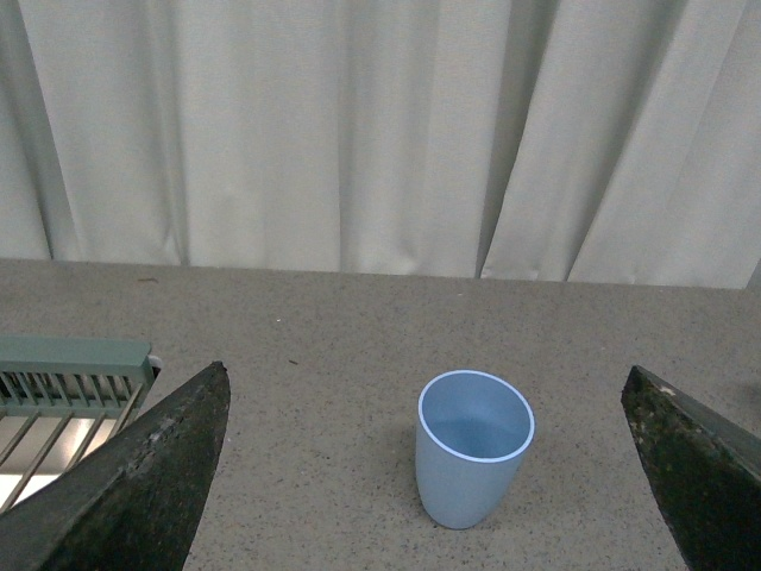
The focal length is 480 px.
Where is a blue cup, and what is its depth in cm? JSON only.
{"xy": [473, 419], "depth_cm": 37.1}
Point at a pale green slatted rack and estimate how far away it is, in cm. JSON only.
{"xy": [64, 380], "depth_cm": 49.4}
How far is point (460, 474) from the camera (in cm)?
30.3
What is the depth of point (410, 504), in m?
0.376
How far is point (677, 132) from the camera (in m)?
0.549
